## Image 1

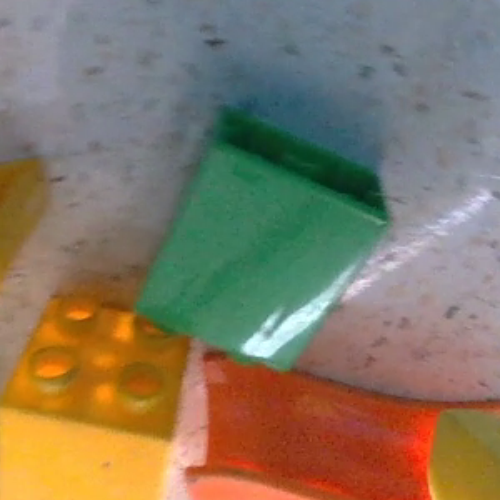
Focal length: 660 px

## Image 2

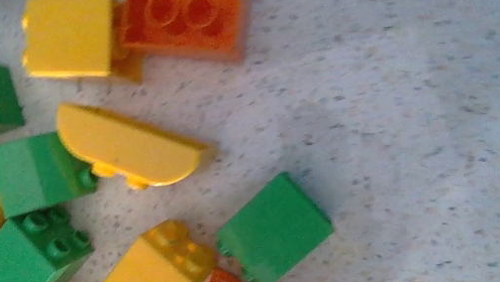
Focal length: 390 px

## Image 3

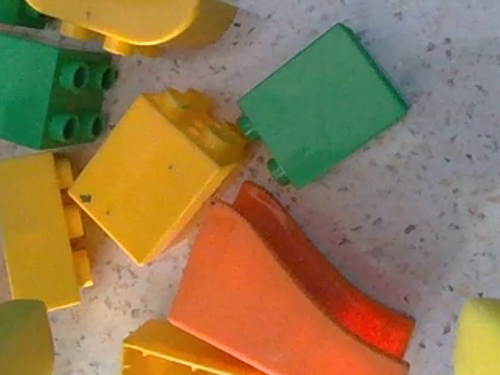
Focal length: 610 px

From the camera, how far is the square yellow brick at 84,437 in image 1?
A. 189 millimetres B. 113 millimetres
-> B
